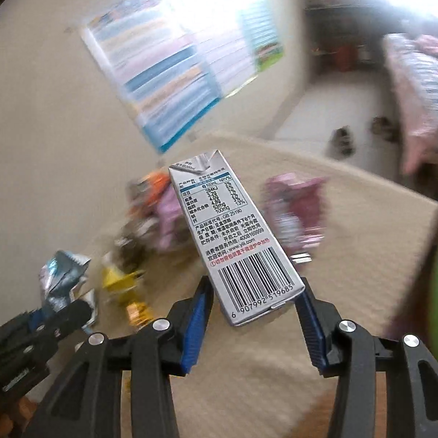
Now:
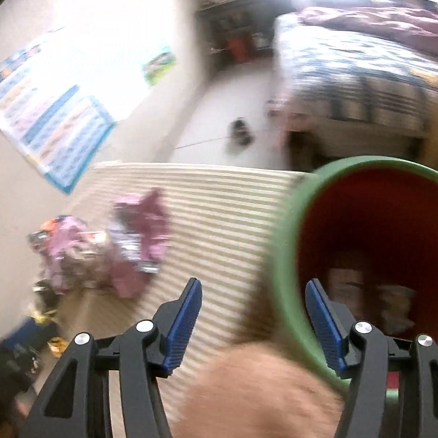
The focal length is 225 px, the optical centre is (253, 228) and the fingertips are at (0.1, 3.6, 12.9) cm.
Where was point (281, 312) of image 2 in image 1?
out of view
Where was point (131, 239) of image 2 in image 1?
[290, 223]
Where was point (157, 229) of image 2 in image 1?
[312, 221]
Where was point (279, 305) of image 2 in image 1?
out of view
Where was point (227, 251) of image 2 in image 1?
[384, 261]
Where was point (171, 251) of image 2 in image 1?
[324, 246]
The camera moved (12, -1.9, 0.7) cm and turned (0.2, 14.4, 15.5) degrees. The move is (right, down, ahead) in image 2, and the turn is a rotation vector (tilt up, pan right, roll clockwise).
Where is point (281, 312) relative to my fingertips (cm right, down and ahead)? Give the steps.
In image 1: out of view, so can't triangulate
Depth by eye: about 16.0 cm
Right of the camera: about 2.1 cm
Down from the camera: about 6.3 cm
Offset = (right, down, depth) - fingertips = (2.1, 6.3, 16.0) - (0.1, 3.6, 12.9) = (2.0, 2.7, 3.1) cm
Is that point where the fingertips would close? no
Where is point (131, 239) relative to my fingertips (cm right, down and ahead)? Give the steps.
In image 1: (290, 223)
Lens distortion: too large to triangulate
Depth by eye: about 23.6 cm
Right of the camera: about -14.2 cm
Down from the camera: about 1.2 cm
Offset = (right, down, depth) - fingertips = (-14.2, 1.2, 23.6) - (0.1, 3.6, 12.9) = (-14.3, -2.4, 10.7) cm
Is that point where the fingertips would close? no
